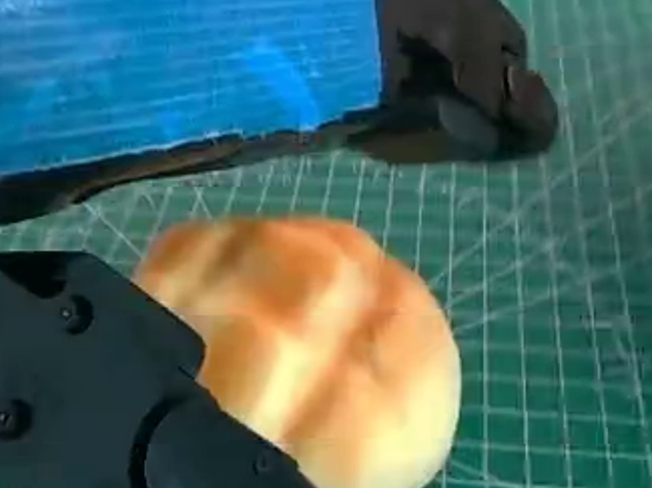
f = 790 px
Prompt: Find the distance between the round bun at pixel (311, 356) and the camera.
Response: 14.7 cm

Prompt: What depth does the camera see the spot at pixel (508, 370) at?
Response: 19.6 cm

Prompt: Given the spot at pixel (510, 358) and the spot at pixel (622, 159), return the one closer to the camera.
Response: The spot at pixel (510, 358)

Prompt: Please report the distance between the lens and the spot at pixel (482, 394).
Response: 19.2 cm

